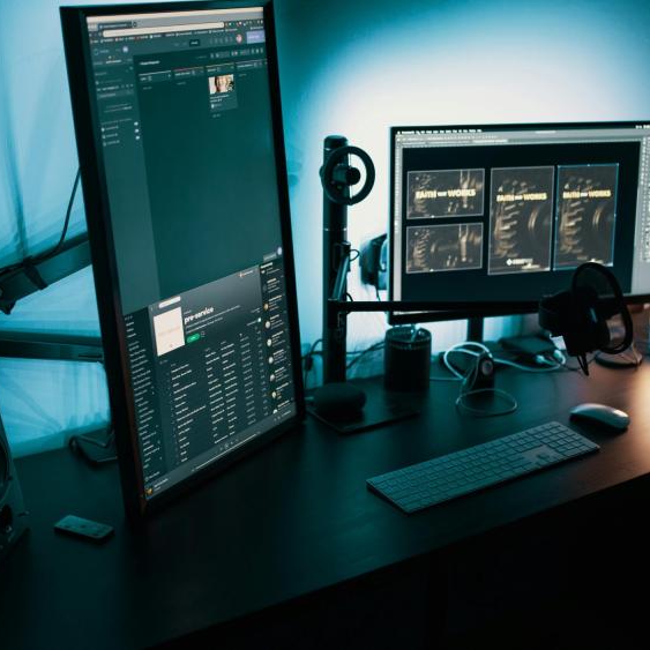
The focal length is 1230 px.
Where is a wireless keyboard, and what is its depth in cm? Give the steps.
Location: (480, 467)
Opposite edges: (376, 492), (587, 439)
Size in pixels = √((587 − 376)² + (492 − 439)²) = 218 px
Real size ≈ 35.6 cm
Depth = focal length × real size / size in pixels = 1230 × 35.6 / 218 = 200.9 cm
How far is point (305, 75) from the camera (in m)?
2.236
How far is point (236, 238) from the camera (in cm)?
199.7
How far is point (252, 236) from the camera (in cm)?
203.2
